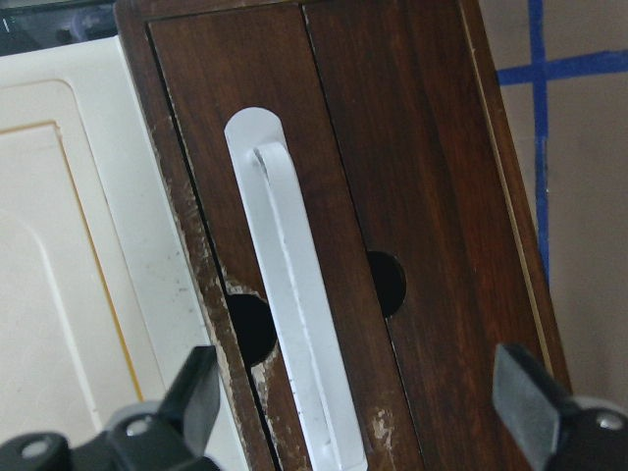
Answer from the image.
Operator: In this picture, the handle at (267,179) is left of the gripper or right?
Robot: left
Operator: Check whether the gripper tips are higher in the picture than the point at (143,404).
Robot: yes
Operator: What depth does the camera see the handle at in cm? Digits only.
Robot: 20.7
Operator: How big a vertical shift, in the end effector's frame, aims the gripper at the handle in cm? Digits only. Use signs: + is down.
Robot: -5.2
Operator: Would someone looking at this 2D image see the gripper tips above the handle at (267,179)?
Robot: no
